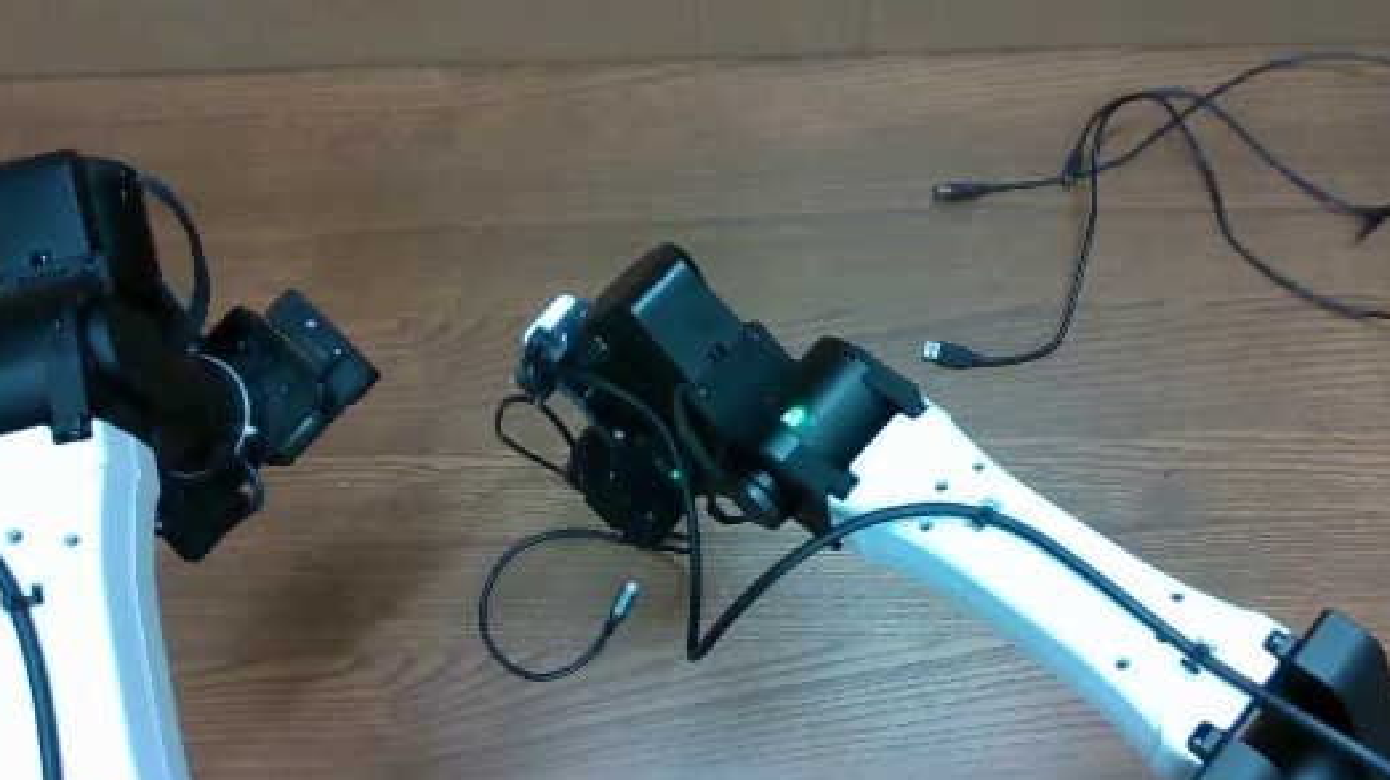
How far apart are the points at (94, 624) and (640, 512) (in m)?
0.307
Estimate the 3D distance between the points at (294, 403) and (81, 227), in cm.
13.7
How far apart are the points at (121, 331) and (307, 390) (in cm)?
15.5
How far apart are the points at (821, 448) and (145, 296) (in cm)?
30.0
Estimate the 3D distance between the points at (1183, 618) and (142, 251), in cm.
45.4
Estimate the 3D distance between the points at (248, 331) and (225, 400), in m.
0.061
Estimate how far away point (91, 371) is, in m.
0.427
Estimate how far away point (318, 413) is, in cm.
60.7
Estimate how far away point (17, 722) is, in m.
0.394
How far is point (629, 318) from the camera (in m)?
0.561
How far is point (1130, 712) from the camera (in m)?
0.453
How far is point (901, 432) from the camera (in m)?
0.510
